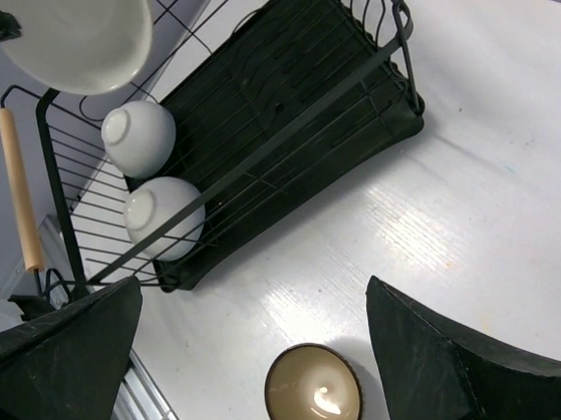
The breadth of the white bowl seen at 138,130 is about 10.7 cm.
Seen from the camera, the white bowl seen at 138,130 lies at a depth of 55.4 cm.
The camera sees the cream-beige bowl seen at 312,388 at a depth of 46.9 cm.
